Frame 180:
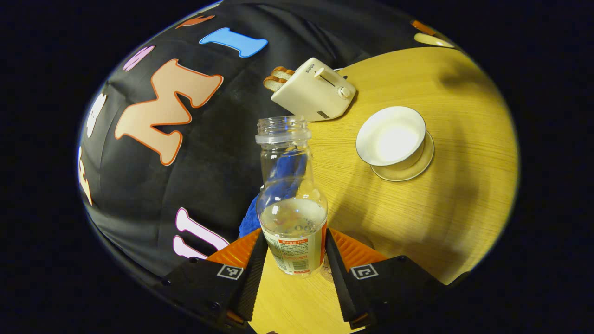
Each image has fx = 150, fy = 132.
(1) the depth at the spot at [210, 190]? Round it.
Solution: Close to 43 centimetres.
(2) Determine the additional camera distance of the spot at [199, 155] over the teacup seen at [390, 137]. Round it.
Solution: 23 centimetres behind.
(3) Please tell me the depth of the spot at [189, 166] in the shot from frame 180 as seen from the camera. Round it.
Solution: The spot at [189, 166] in the shot from frame 180 sits about 38 centimetres away.
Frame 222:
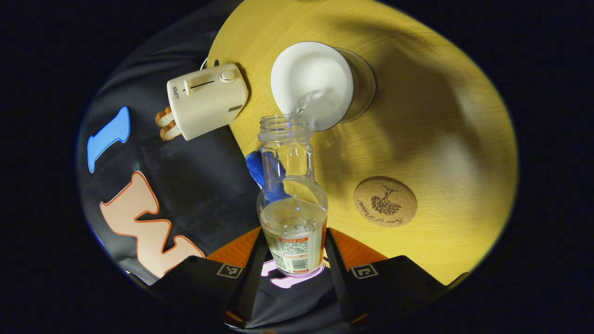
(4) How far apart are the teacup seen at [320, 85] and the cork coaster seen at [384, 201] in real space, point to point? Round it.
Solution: Approximately 16 centimetres.
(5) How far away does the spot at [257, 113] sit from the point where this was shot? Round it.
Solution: It's 29 centimetres away.
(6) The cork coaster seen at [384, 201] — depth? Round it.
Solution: Roughly 15 centimetres.
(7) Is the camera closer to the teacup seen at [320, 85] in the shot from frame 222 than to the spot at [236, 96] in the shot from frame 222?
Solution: yes
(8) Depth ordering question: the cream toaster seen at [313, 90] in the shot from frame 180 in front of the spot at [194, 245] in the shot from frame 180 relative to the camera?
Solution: yes
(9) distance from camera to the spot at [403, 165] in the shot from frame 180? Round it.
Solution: Estimated at 14 centimetres.
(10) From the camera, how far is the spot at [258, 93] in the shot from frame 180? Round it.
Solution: Looks like 44 centimetres.
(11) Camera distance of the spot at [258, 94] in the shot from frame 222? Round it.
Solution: 25 centimetres or so.
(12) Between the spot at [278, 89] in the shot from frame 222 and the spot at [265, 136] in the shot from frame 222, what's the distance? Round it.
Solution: About 8 centimetres, straight-line.
